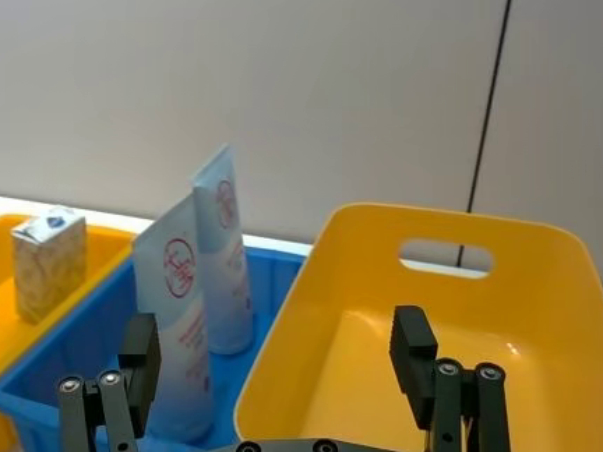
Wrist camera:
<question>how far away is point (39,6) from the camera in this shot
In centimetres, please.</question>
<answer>59.2 cm</answer>
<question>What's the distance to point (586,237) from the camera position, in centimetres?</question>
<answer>56.7 cm</answer>
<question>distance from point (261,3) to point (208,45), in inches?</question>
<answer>2.8 in</answer>
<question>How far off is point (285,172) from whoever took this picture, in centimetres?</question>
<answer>61.9 cm</answer>
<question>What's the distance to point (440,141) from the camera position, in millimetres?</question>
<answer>561 mm</answer>
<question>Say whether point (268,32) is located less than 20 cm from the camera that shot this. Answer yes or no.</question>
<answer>no</answer>
